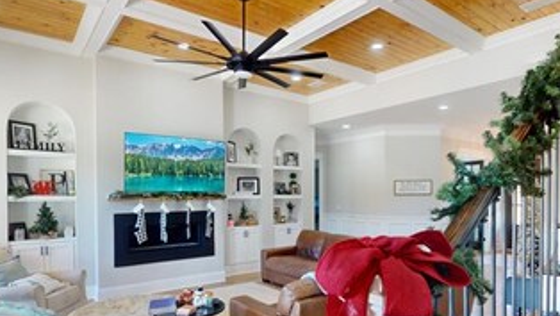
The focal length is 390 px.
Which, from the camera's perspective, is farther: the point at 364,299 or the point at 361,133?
the point at 361,133

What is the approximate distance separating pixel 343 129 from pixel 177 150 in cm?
377

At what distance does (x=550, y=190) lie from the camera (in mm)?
1438

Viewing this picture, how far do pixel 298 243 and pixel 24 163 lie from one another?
3.68m

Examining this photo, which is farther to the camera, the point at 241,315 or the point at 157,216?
the point at 157,216

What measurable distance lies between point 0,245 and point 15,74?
1.99 m

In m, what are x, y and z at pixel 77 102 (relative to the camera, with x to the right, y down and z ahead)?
(-2.49, -0.64, 5.50)

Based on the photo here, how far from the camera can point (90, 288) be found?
5320 mm

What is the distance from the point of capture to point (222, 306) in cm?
279

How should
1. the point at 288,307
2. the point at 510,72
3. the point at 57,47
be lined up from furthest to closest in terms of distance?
the point at 57,47 → the point at 510,72 → the point at 288,307

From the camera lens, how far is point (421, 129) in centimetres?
778

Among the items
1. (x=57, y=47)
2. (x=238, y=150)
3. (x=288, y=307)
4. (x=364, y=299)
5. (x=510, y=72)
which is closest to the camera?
(x=364, y=299)

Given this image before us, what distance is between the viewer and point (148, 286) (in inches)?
220

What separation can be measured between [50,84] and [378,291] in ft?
18.2

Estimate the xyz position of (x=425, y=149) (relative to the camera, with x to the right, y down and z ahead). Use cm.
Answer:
(310, -15, 780)

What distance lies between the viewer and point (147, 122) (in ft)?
19.2

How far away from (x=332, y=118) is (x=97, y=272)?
4.38m

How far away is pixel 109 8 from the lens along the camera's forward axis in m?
4.12

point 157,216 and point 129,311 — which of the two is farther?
point 157,216

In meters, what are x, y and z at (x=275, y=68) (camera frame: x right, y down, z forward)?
(0.01, -0.80, 3.78)

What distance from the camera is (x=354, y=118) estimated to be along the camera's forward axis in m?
6.95

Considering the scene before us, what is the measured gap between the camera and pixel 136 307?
467cm

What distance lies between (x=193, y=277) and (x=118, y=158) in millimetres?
2012
